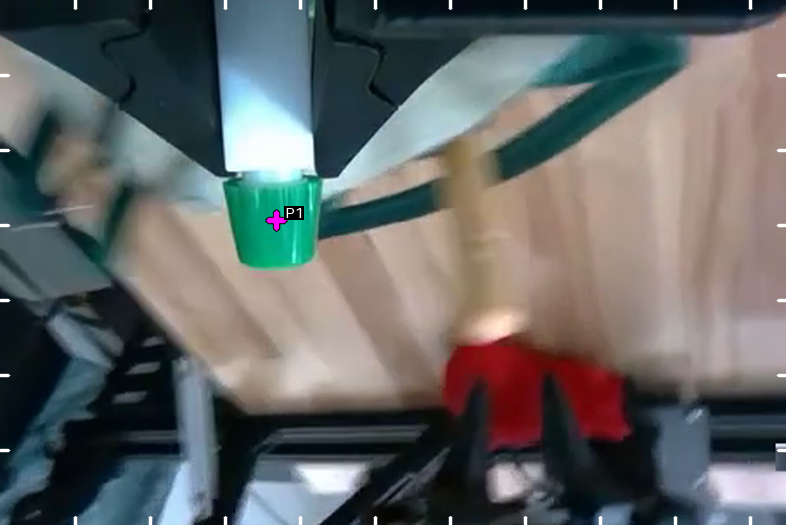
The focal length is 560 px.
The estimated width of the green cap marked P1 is 1.6 cm.
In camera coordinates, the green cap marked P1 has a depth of 9.8 cm.
